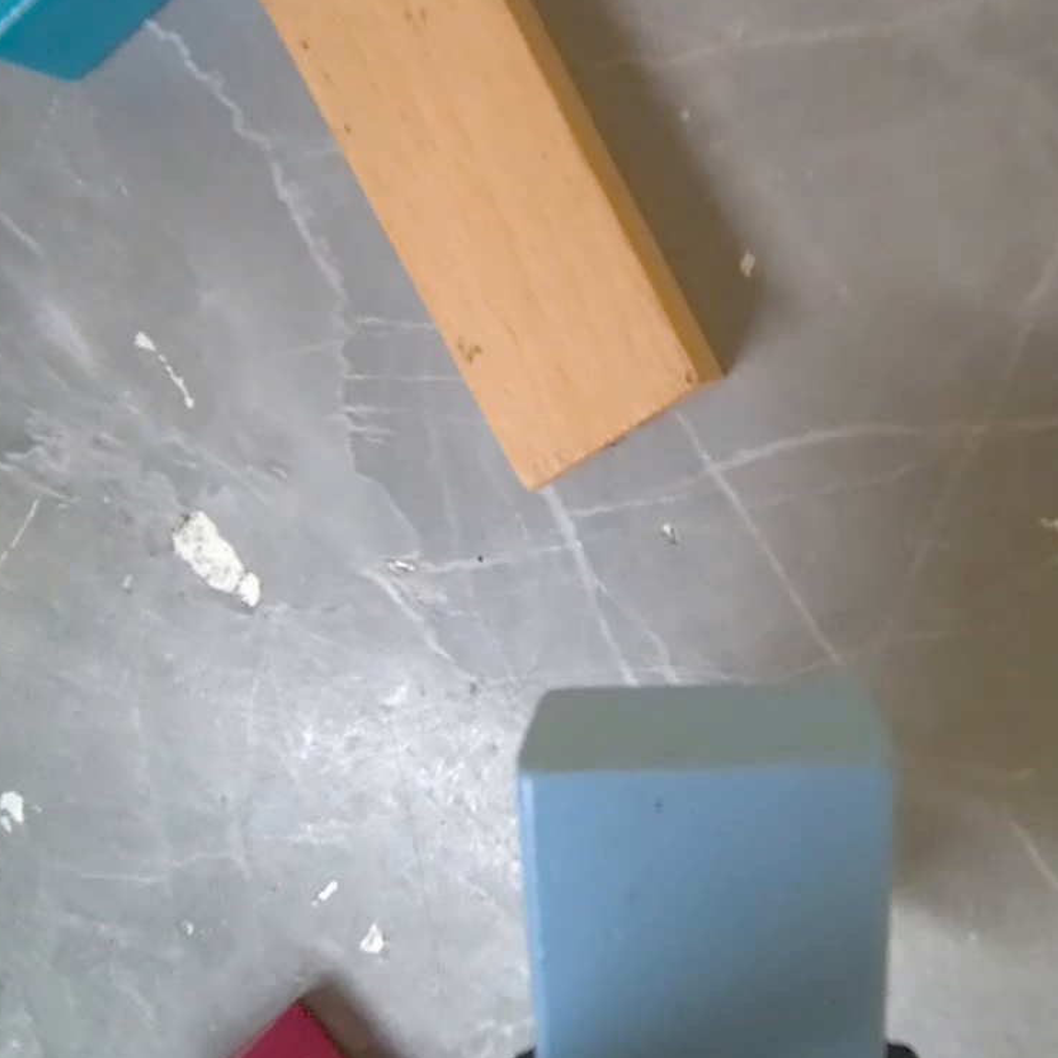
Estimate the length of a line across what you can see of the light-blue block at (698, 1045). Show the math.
Real size ≈ 2.9 cm
Opposite edges: (537, 1049), (884, 1042)
Size in the image = sqrt((884 - 537)^2 + (1049 - 1042)^2) = 347 px
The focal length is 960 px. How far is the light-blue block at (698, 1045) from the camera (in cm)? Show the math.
Distance from the camera = focal length * real size / size in the image = 960 * 2.9 / 347 = 8.0 cm
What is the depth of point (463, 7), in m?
0.107
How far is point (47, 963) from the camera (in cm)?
16.3
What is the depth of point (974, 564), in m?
0.119
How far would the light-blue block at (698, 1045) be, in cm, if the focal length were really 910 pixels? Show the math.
Distance from the camera = focal length * real size / size in the image = 910 * 2.9 / 347 = 7.6 cm
